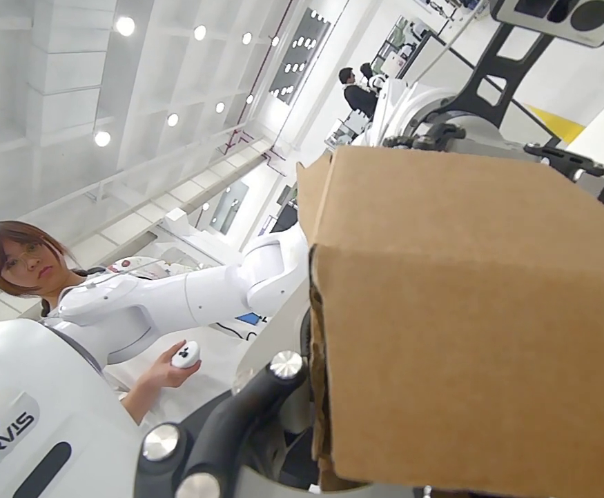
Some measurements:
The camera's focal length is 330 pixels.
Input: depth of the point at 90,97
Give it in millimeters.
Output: 4559 millimeters
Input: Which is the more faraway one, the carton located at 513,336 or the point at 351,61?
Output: the point at 351,61
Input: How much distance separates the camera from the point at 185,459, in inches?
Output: 2.7 inches
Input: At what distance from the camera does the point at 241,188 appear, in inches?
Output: 253.7 inches
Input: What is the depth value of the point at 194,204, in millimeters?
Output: 6389 millimeters
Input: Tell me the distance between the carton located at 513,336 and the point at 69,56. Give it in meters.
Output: 5.346 meters
